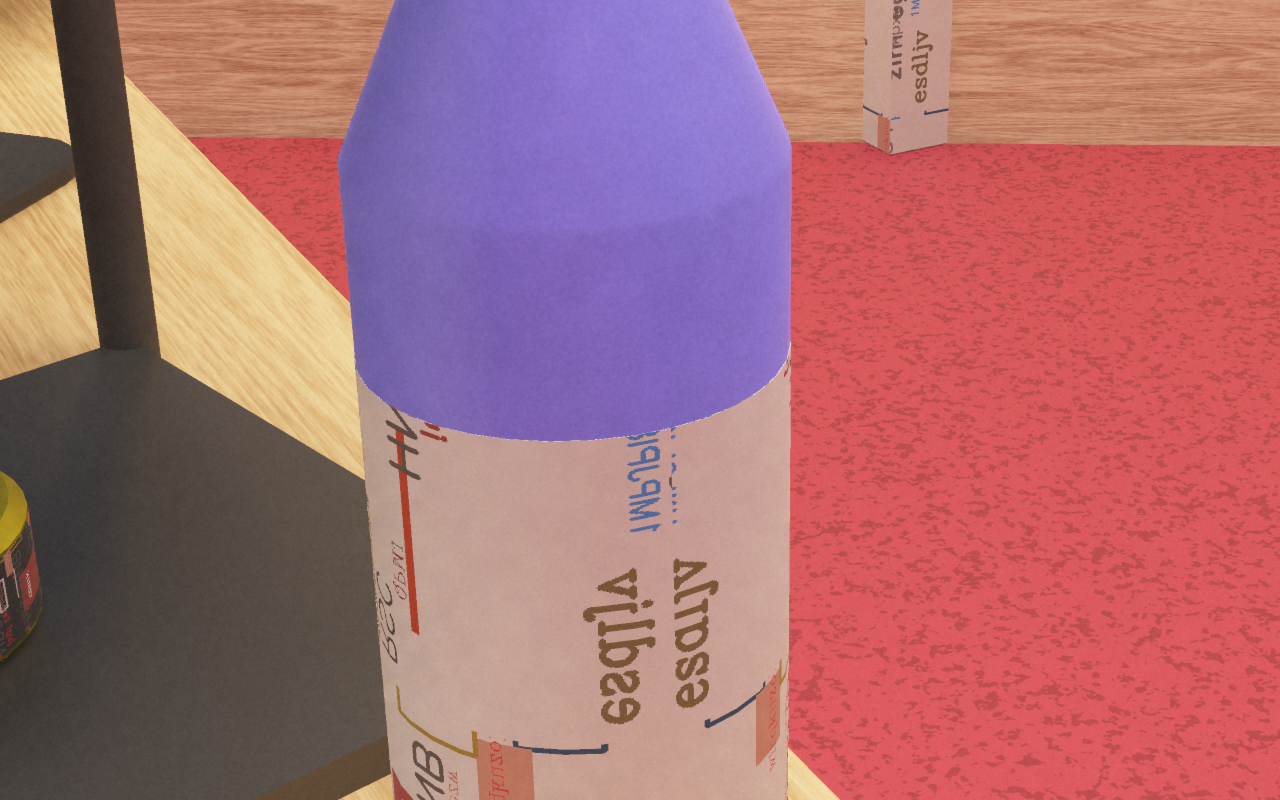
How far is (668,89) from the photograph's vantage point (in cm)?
34.4

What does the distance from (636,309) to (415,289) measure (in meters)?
0.036

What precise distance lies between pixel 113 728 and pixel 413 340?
0.701 feet

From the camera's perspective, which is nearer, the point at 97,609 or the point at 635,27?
the point at 635,27

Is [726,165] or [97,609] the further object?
[97,609]

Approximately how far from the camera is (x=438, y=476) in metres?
0.367

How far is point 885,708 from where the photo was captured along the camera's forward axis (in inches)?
68.10

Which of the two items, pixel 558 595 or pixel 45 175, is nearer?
pixel 558 595

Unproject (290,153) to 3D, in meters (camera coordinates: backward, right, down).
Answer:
(-2.906, -0.455, -0.321)

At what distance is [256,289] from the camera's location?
0.797 metres

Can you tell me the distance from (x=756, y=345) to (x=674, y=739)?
0.072m

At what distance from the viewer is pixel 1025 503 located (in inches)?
79.45

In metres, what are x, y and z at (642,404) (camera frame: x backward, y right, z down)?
(-0.356, 0.000, 0.001)

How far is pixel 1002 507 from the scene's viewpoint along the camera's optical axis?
6.602ft

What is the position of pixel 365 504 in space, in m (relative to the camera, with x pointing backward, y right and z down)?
(-0.628, -0.077, 0.029)

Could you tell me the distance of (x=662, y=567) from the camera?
370 millimetres

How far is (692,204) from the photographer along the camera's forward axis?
1.134 ft

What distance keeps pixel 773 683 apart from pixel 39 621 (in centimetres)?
25.0

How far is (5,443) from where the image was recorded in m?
0.668

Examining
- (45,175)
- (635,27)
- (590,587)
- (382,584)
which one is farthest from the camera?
(45,175)

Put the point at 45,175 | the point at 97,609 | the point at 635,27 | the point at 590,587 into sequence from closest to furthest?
the point at 635,27
the point at 590,587
the point at 97,609
the point at 45,175

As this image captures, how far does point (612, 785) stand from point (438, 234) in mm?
104

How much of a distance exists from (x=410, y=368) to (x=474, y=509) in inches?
1.00
